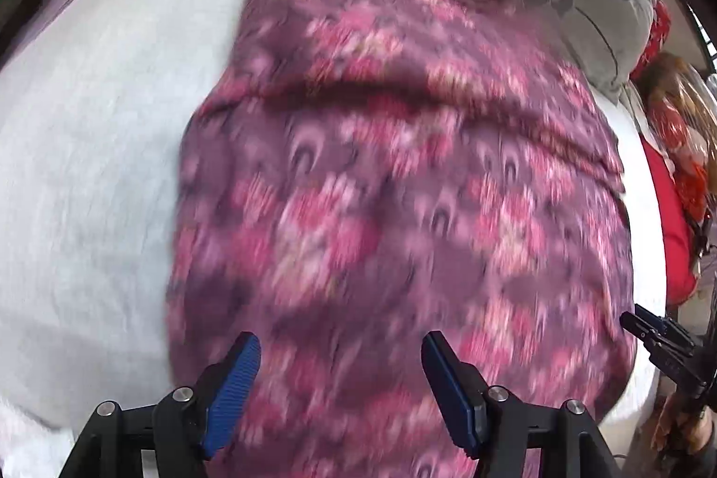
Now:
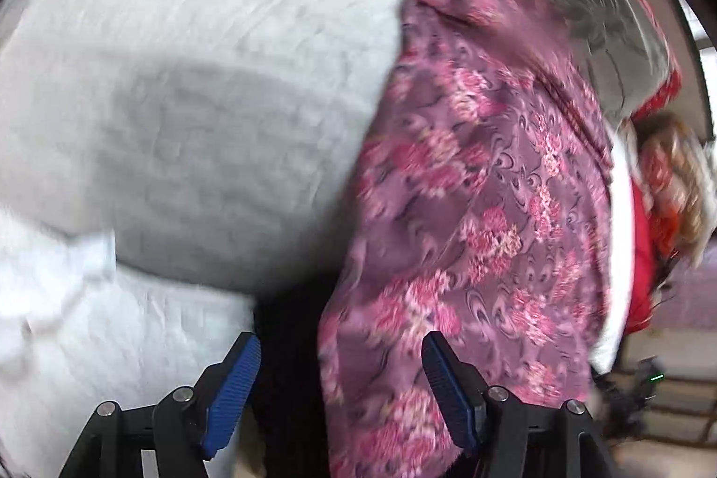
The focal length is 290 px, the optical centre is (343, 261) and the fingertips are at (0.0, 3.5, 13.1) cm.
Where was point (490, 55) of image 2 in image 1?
[371, 114]
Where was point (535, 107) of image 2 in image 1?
[472, 168]
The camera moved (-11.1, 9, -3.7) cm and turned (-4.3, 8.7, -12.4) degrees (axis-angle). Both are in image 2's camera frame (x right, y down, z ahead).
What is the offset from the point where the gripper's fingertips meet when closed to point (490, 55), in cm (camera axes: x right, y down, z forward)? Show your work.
In image 1: (371, 114)
Lens distortion: too large to triangulate
Depth by eye ≈ 17.7 cm
Right of the camera ≈ 12.7 cm
Down from the camera ≈ -17.7 cm
Offset = (right, down, depth) - fingertips = (12.7, -17.7, 17.7) - (0.0, 3.5, 13.1) = (12.7, -21.2, 4.6) cm
Would the fingertips close on that exact spot? no
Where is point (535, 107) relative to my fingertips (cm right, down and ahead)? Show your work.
In image 1: (472, 168)
Lens distortion: too large to triangulate
Depth by eye ≈ 19.0 cm
Right of the camera ≈ 17.4 cm
Down from the camera ≈ -13.9 cm
Offset = (right, down, depth) - fingertips = (17.4, -13.9, 19.0) - (0.0, 3.5, 13.1) = (17.4, -17.4, 5.9) cm
Would the fingertips close on that exact spot? no
